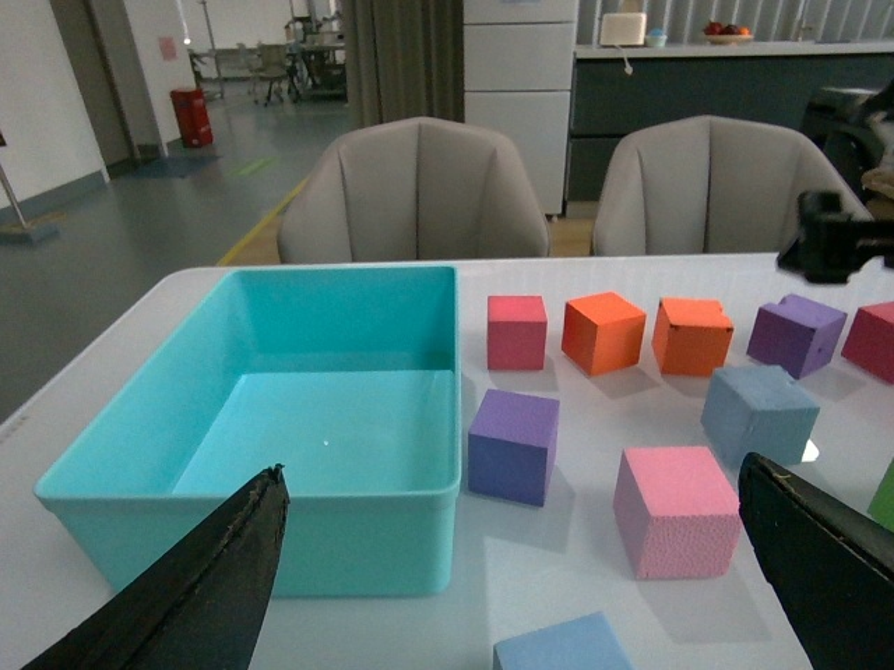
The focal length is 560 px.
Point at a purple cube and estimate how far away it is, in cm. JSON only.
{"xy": [513, 432], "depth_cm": 39.5}
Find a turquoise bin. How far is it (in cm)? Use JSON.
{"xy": [317, 370], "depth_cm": 58.3}
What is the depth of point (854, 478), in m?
0.438
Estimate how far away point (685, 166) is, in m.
0.991
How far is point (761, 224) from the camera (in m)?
0.982
